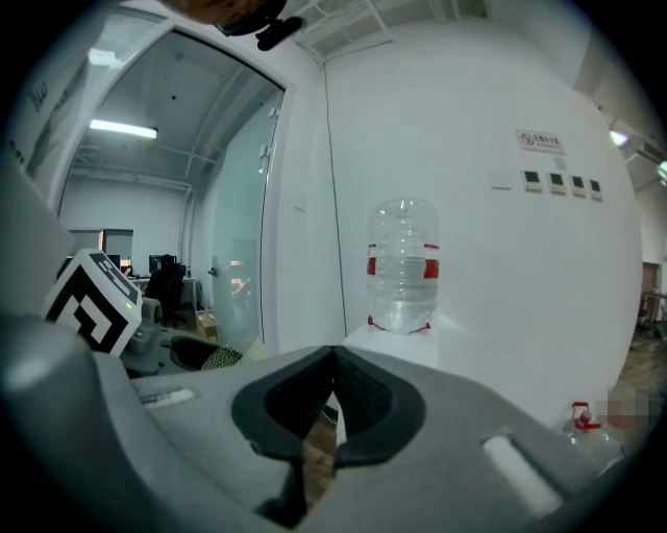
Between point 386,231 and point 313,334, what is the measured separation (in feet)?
2.555

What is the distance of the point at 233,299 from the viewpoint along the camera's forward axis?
39.00 inches

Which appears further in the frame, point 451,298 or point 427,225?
point 451,298

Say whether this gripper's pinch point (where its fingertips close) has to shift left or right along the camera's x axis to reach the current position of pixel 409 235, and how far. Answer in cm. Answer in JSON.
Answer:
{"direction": "right", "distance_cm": 23.7}

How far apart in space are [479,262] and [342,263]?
0.639 meters

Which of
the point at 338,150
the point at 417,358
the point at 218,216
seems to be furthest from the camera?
the point at 218,216

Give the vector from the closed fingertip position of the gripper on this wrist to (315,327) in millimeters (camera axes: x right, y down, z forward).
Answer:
(-107, 326, 839)

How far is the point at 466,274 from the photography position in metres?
0.528

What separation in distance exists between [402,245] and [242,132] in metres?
1.762

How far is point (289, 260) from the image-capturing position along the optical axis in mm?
896

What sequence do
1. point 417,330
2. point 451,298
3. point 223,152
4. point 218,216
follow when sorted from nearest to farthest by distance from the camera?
point 417,330 < point 451,298 < point 218,216 < point 223,152

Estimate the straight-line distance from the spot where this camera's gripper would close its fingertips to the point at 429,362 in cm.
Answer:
43.8

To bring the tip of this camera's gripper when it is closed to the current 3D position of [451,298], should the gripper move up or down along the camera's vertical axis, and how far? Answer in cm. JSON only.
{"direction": "down", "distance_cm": 7.8}

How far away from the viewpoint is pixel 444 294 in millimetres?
577

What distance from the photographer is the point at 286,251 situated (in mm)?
878

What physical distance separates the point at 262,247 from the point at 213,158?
3.345 metres

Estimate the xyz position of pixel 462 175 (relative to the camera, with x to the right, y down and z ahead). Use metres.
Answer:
(0.558, -0.398, 0.512)

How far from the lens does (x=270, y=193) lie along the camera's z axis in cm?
78.5

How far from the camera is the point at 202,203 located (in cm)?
272.9

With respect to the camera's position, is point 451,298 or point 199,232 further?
point 199,232

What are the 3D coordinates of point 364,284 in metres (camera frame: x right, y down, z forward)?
(0.154, 0.089, 0.771)

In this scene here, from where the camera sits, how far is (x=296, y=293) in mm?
938

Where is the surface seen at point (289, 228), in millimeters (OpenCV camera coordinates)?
(-259, -226, 888)

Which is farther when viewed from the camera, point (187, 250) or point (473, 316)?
point (187, 250)

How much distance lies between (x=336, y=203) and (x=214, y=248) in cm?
123.2

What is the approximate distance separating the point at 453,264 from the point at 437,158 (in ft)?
1.614

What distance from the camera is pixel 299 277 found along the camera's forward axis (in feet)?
3.128
